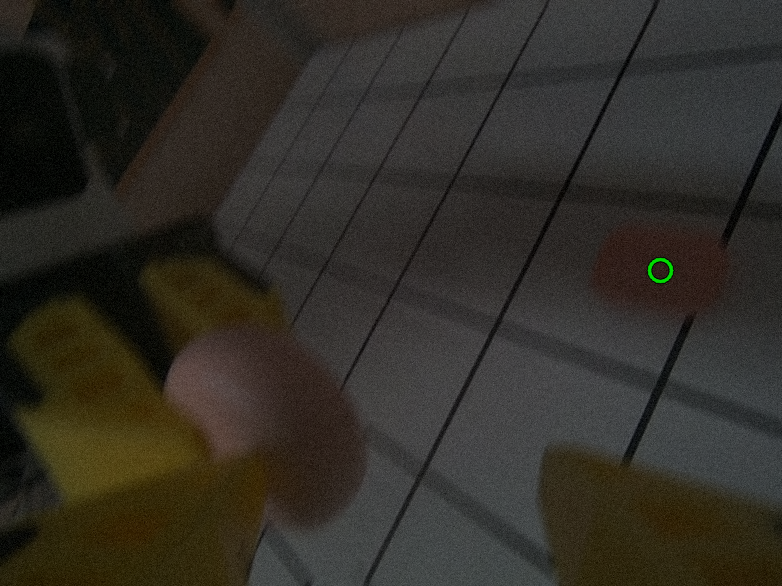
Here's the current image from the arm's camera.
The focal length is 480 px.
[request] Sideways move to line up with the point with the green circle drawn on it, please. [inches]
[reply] right: 5.1
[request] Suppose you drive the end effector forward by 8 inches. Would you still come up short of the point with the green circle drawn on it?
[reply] No
